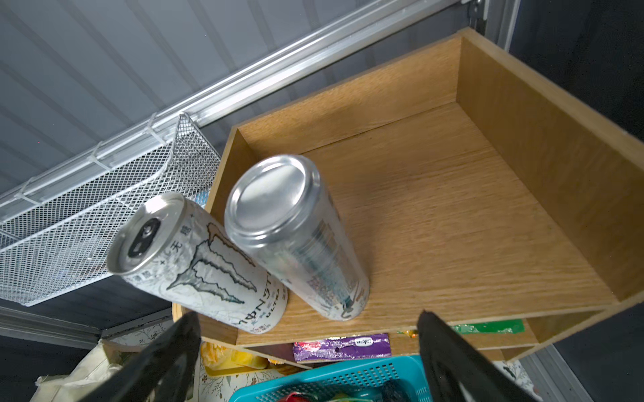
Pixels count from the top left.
(1) Is nudging the tabbed can at (x=187, y=250) to the left in the camera frame the way to close the gap between it and the gripper?
Solution: No.
(2) If I'm looking into the lens and want the plain-ended can at (x=296, y=230) moved next to the tabbed can at (x=187, y=250), do I move it to my right or left?
Solution: Right.
